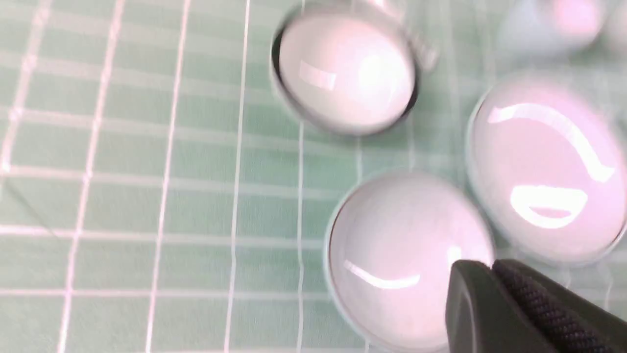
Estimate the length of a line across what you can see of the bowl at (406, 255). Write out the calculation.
Actual span ≈ 13.8 cm
Edge pixels: (361, 336), (443, 180)
Span in pixels = √((443 - 361)² + (336 - 180)²) = 176 px
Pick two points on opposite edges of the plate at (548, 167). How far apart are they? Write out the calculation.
Actual span ≈ 17.6 cm
Edge pixels: (496, 83), (604, 255)
Span in pixels = √((604 - 496)² + (255 - 83)²) = 203 px
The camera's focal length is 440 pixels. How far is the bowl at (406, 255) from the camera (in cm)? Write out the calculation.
Distance = focal length · actual span / span in pixels = 440 · 13.8 / 176 = 34.5 cm
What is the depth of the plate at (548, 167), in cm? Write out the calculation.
Distance = focal length · actual span / span in pixels = 440 · 17.6 / 203 = 38.1 cm
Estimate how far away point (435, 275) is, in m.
0.339
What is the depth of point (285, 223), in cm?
30.6
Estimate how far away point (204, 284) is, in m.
0.280
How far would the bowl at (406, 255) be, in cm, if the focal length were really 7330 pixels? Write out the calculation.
Distance = focal length · actual span / span in pixels = 7330 · 13.8 / 176 = 574.7 cm
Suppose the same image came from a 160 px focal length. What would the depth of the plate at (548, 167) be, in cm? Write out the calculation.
Distance = focal length · actual span / span in pixels = 160 · 17.6 / 203 = 13.9 cm
